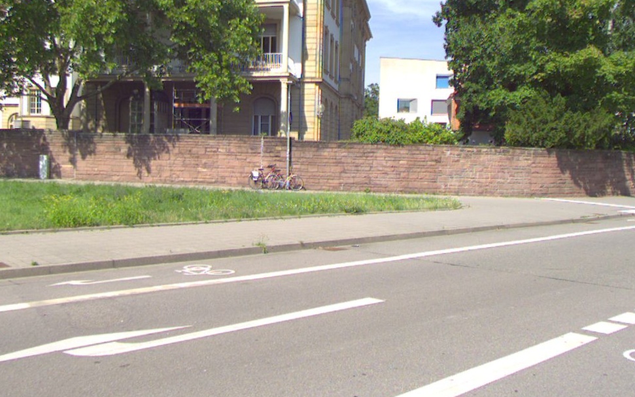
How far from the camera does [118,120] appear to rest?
4341cm

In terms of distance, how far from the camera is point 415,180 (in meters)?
30.1

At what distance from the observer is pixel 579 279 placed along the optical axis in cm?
961

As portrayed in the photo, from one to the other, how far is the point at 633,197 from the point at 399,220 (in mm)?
21837

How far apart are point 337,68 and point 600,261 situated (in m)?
41.0

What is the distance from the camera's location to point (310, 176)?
2923 cm

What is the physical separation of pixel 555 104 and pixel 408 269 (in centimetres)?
2549

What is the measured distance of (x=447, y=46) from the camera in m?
40.3

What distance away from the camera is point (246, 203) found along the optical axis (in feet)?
58.7

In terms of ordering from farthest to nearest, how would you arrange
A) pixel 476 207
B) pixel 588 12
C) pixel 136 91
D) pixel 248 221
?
pixel 136 91 > pixel 588 12 > pixel 476 207 > pixel 248 221

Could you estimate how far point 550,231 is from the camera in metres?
16.9

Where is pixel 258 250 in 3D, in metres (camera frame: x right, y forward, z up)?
(-1.06, 11.46, -0.89)

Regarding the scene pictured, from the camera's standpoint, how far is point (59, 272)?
8.68 meters

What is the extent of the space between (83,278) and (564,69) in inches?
1167

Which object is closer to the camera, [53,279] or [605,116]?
[53,279]

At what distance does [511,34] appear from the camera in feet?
124

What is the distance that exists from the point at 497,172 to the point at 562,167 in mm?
4034

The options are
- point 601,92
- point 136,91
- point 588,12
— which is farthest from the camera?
point 136,91

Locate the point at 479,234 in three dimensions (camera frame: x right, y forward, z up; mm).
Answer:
(3722, 15782, -794)

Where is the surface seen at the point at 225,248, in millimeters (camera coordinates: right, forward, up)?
(-1562, 10911, -804)

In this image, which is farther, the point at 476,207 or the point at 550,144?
the point at 550,144

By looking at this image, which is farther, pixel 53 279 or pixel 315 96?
pixel 315 96

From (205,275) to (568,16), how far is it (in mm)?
29430
